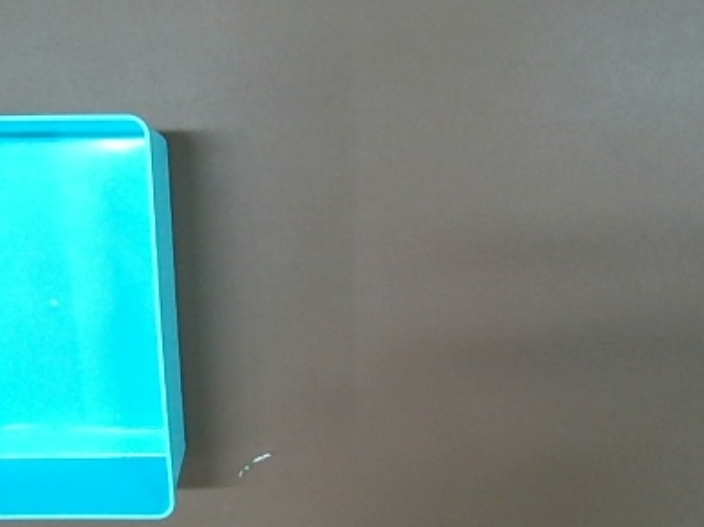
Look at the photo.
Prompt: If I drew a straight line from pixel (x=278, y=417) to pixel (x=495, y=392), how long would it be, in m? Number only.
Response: 0.207

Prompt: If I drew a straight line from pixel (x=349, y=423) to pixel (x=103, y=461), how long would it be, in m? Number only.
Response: 0.237

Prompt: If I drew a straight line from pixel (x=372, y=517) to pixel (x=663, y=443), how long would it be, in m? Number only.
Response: 0.294

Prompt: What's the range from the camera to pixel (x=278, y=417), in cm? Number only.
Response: 65.2

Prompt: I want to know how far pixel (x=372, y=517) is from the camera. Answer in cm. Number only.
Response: 67.1

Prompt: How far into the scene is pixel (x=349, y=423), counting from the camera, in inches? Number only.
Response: 25.8

